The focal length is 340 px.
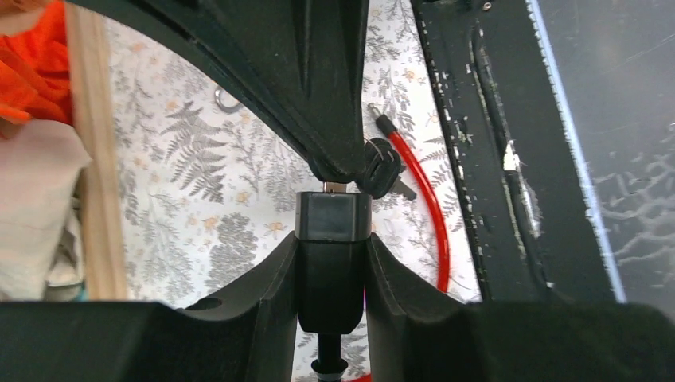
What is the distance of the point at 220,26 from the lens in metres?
0.095

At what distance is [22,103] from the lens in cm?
33.1

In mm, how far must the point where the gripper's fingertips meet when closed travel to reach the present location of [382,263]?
46

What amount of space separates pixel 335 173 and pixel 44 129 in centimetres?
46.1

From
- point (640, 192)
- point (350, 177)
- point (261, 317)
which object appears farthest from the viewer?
point (640, 192)

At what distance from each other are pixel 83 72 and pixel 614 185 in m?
0.684

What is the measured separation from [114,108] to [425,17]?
467mm

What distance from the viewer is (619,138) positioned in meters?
0.362

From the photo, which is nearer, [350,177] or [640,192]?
[350,177]

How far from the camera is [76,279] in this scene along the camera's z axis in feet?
1.439

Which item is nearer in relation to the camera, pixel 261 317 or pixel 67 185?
pixel 261 317

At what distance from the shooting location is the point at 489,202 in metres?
0.388

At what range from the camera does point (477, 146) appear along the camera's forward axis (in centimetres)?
39.6

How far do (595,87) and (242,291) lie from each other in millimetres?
442

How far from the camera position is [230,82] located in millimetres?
116

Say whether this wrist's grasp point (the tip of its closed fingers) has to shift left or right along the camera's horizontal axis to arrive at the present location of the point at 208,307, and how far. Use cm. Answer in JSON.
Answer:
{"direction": "left", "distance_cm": 2.5}

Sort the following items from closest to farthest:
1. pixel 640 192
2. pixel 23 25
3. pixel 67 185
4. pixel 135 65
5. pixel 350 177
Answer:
pixel 350 177
pixel 640 192
pixel 67 185
pixel 135 65
pixel 23 25

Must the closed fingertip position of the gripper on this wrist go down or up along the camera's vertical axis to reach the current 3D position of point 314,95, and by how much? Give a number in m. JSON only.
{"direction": "up", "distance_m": 0.053}

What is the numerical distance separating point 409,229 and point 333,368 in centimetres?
29.5

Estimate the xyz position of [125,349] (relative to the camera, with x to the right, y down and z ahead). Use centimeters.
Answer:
(-2.0, 1.4, 3.1)

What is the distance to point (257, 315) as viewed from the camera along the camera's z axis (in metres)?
0.063

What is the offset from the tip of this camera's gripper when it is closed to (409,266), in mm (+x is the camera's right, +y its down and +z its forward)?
(85, 65, 253)

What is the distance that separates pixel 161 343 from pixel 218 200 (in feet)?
1.493

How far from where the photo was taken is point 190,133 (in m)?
0.482

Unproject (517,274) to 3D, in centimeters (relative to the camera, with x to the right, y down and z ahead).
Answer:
(19.7, 8.8, 37.5)

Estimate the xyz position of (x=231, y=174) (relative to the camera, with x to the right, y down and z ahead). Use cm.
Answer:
(-14.6, -2.7, 46.3)
